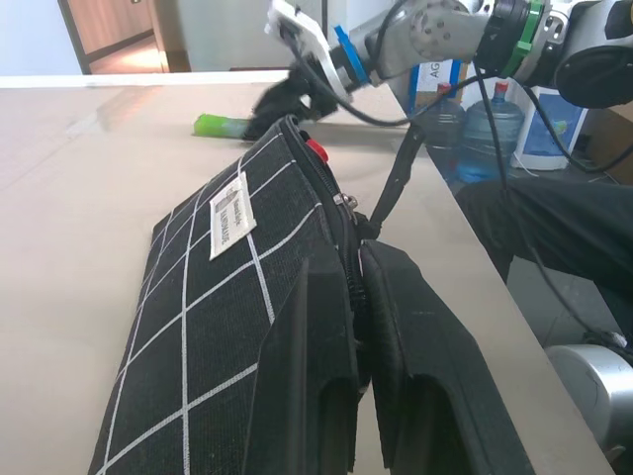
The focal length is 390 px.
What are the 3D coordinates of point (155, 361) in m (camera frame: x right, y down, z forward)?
(-0.071, 0.054, 0.171)

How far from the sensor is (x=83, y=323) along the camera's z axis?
22.5cm

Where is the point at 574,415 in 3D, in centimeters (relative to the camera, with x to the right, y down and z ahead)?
(11.2, 7.7, 16.8)

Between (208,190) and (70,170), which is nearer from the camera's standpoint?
(208,190)

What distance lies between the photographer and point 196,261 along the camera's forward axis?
20.0cm

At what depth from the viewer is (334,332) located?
0.063 meters

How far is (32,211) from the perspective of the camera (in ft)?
1.095

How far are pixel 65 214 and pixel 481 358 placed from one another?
0.358 metres

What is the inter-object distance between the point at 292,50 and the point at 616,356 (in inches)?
15.46

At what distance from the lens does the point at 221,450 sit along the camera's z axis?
0.392 feet

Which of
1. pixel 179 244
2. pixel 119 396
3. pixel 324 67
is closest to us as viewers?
pixel 119 396

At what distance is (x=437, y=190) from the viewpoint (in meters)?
0.331

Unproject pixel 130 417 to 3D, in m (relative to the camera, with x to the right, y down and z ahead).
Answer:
(-0.076, 0.073, 0.157)

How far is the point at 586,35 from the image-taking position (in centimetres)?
29.2

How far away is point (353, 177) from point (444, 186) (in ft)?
0.262

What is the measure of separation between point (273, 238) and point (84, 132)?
0.452 m

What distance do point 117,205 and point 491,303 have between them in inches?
11.88

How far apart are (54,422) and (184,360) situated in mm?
78

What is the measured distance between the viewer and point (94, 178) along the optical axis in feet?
1.248

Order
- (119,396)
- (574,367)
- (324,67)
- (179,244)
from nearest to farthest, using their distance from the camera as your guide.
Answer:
(119,396) < (179,244) < (574,367) < (324,67)

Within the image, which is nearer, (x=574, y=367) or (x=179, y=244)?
(x=179, y=244)

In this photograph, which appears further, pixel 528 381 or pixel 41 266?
pixel 41 266

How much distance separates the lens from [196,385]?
14.2 centimetres
